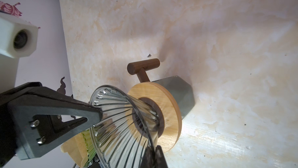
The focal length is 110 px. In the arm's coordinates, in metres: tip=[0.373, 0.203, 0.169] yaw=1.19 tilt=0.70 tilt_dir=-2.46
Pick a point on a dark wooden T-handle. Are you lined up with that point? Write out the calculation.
Dark wooden T-handle: pixel (143, 66)
Where the gripper would land, going straight down: (177, 126)
Error right in the image ≈ -0.081 m
Error up in the image ≈ 0.071 m
Image right, in the arm's axes = (cos(yaw), sin(yaw)) = (cos(1.19), sin(1.19)) = (0.372, 0.928)
Image up, in the arm's axes = (-sin(yaw), cos(yaw)) = (-0.928, 0.372)
Move = error right × image right + error up × image up = -0.081 × (0.372, 0.928) + 0.071 × (-0.928, 0.372) = (-0.096, -0.049) m
New position = tip + move = (0.373, 0.203) + (-0.096, -0.049) = (0.277, 0.154) m
Length of the move = √((-0.096)² + (-0.049)²) = 0.108 m
Lined up (within 0.02 m)? 0.108 ≥ 0.02, so no
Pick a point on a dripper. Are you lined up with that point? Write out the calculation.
Dripper: pixel (119, 128)
Where the gripper would land, going straight down: (177, 126)
Error right in the image ≈ -0.083 m
Error up in the image ≈ -0.017 m
Image right, in the arm's axes = (cos(yaw), sin(yaw)) = (cos(1.19), sin(1.19)) = (0.372, 0.928)
Image up, in the arm's axes = (-sin(yaw), cos(yaw)) = (-0.928, 0.372)
Move = error right × image right + error up × image up = -0.083 × (0.372, 0.928) + (-0.017) × (-0.928, 0.372) = (-0.015, -0.083) m
New position = tip + move = (0.373, 0.203) + (-0.015, -0.083) = (0.358, 0.120) m
Length of the move = √((-0.015)² + (-0.083)²) = 0.084 m
Lined up (within 0.02 m)? 0.084 ≥ 0.02, so no
